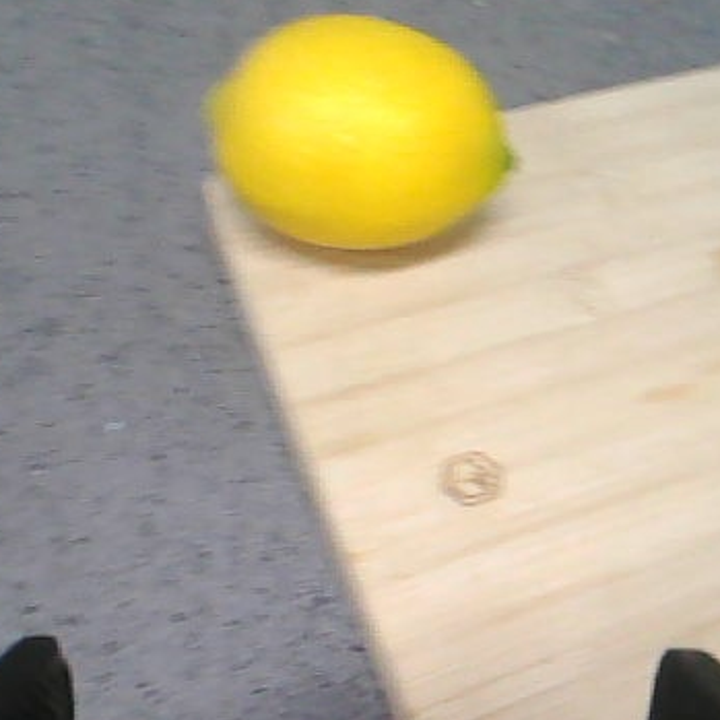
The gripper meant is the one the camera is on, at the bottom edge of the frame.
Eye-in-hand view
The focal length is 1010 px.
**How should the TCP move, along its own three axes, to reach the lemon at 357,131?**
0.001 m right; 0.050 m up; 0.185 m forward.

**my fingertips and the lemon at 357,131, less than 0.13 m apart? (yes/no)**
No.

